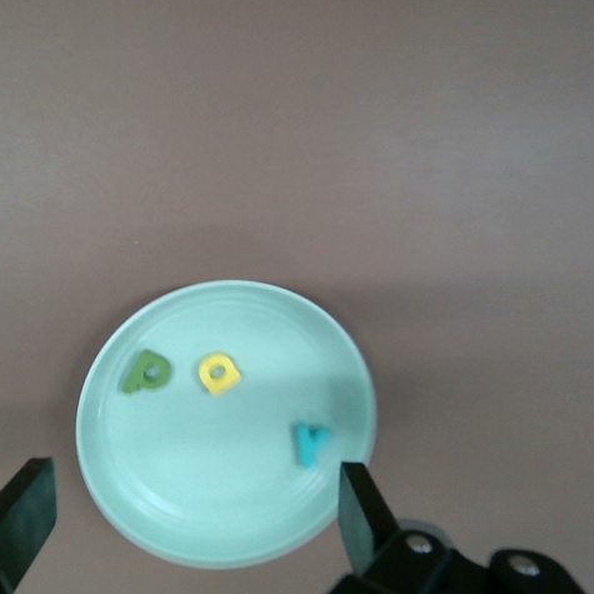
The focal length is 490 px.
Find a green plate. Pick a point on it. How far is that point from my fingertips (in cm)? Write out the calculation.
Where the fingertips would meet: at (201, 472), depth ≈ 16.4 cm
Green plate: at (226, 519), depth ≈ 35.2 cm
Ahead = object depth - fingertip depth = 35.2 - 16.4 = 18.8 cm
Right of the fingertips ≈ 0.6 cm
Down from the fingertips ≈ 10.4 cm
Straight-line distance = √(ahead² + right² + down²) = √(18.8² + 0.6² + 10.4²) = 21.5 cm
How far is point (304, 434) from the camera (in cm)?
34.7
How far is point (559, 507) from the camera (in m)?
0.392
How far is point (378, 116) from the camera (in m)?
0.331
